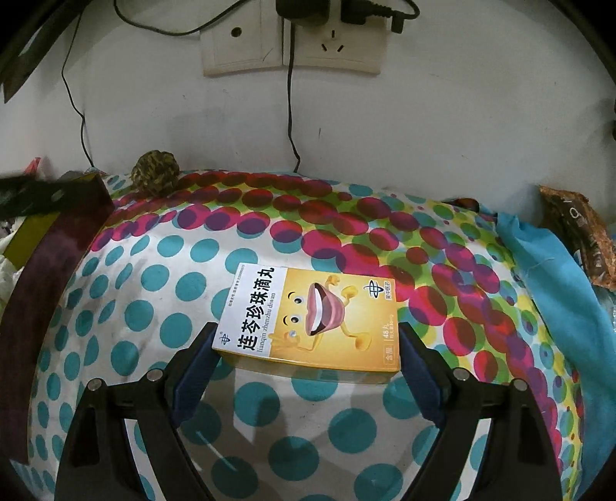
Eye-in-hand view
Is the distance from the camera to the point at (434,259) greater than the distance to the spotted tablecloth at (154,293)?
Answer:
yes
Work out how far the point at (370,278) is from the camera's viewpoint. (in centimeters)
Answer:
around 11.6 cm
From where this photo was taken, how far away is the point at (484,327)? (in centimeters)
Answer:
around 12.6 cm
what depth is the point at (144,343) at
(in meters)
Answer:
around 0.119 m
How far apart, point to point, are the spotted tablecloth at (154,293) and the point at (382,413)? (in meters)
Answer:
around 0.164 m
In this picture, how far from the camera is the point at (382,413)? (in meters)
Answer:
around 0.099 m
